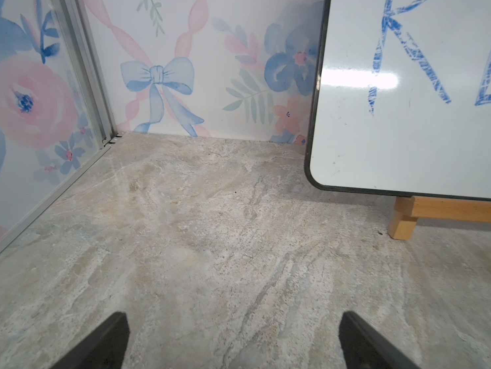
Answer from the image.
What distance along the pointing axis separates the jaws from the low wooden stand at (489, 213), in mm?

129 mm

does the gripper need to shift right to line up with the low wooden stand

Yep

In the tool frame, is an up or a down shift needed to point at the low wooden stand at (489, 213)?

Down

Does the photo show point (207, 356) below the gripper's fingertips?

Yep

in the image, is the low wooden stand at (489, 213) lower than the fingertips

Nope

